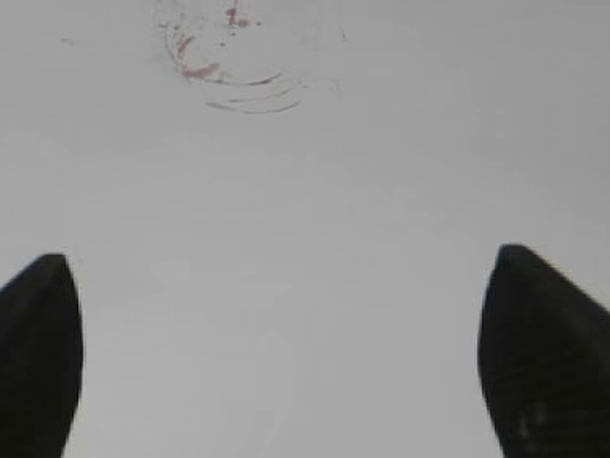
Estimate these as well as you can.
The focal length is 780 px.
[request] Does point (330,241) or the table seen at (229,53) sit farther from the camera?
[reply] Looks like the table seen at (229,53).
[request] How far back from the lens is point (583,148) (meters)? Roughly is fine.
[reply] That's 0.40 m.
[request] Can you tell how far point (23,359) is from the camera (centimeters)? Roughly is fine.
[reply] Point (23,359) sits about 10 cm away.
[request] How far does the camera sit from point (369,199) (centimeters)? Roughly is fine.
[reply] Its depth is about 38 cm.
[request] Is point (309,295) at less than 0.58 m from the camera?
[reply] yes
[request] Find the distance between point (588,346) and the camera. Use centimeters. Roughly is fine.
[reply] Point (588,346) sits about 9 cm away.
